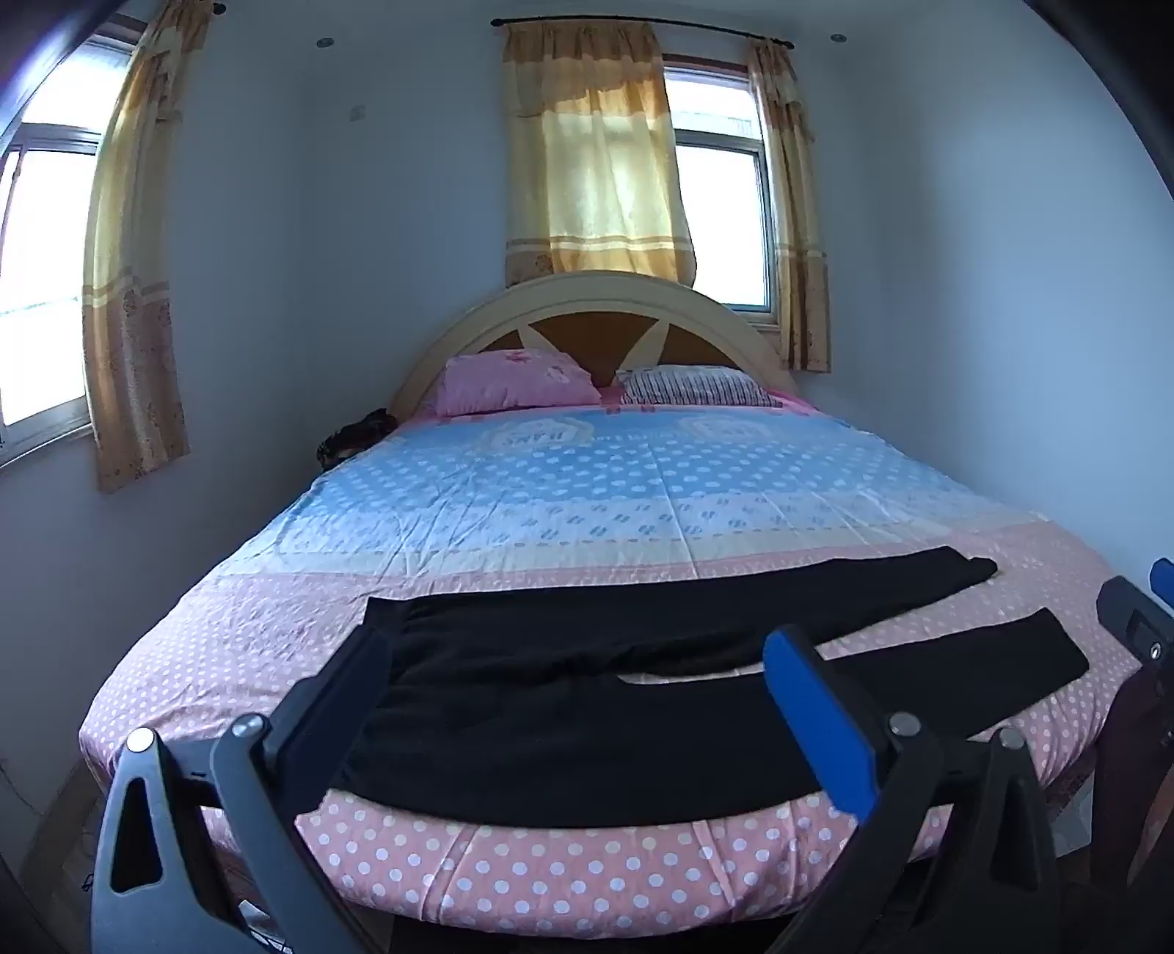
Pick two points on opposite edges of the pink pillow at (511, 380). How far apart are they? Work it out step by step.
Real span ≈ 56.3 cm
Endpoints: (438, 386), (588, 374)
Span in pixels = sqrt((588 - 438)^2 + (386 - 374)^2) = 150 px
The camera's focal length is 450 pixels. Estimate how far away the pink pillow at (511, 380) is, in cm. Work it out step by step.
Distance = focal length * real span / span in pixels = 450 * 56.3 / 150 = 168.9 cm
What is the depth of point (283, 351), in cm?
172.5
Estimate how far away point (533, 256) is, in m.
1.791
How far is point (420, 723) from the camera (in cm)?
34.6
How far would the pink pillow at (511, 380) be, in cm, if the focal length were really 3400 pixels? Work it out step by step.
Distance = focal length * real span / span in pixels = 3400 * 56.3 / 150 = 1276.1 cm
